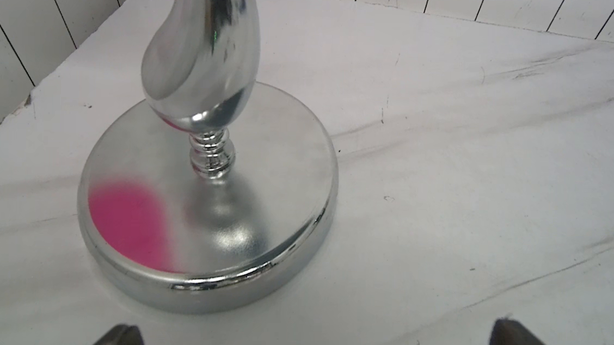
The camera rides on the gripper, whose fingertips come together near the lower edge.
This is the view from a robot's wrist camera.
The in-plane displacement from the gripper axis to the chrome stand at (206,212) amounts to 4.8 centimetres to the left and 3.5 centimetres down.
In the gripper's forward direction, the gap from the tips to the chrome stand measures 8.8 centimetres.
